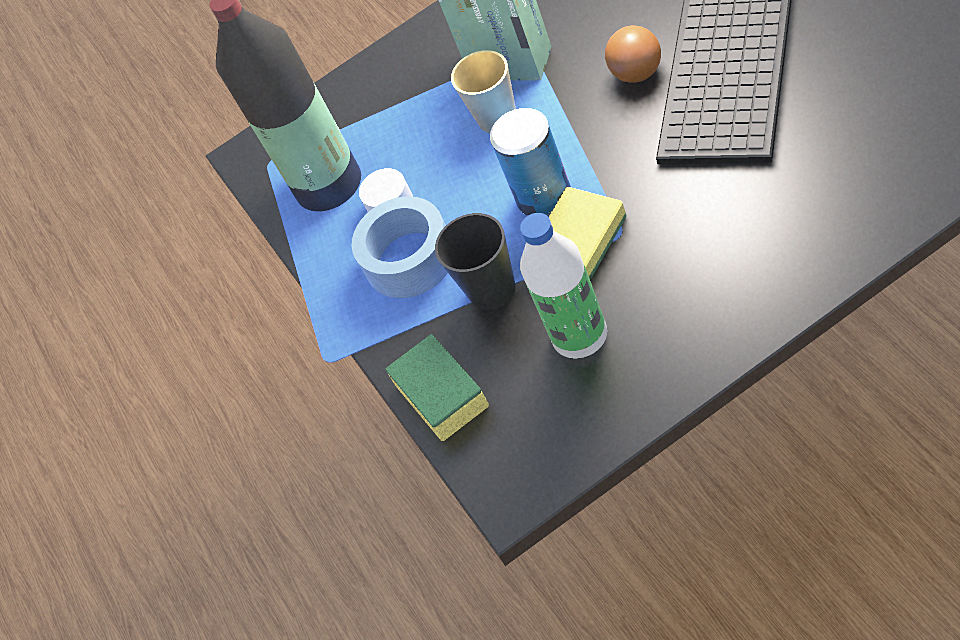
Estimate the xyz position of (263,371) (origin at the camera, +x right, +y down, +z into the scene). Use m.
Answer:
(-0.395, 0.094, 2.539)

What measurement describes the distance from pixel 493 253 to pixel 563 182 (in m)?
0.116

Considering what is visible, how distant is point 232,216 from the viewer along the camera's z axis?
9.118 ft

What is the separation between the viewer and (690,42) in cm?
166.3

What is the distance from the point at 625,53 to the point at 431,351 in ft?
1.416

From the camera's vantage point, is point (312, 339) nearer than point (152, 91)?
Yes

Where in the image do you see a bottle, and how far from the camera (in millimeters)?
(284, 107), 1554 millimeters

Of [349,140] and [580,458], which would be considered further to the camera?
[349,140]

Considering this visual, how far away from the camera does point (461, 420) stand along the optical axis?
1462 mm

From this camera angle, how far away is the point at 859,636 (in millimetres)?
1974

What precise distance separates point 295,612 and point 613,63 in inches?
42.71

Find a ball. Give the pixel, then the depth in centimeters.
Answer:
[633,54], 162.3 centimeters

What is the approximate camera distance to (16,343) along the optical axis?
2751 millimetres

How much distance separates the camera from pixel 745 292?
1.467 meters

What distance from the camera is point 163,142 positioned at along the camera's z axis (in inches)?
116.44

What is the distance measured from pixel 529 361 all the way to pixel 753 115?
1.264 ft

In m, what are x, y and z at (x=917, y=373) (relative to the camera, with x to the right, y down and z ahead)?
(0.684, 0.084, 2.174)

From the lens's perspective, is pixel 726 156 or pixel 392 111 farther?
pixel 392 111

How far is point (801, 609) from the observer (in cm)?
201.9
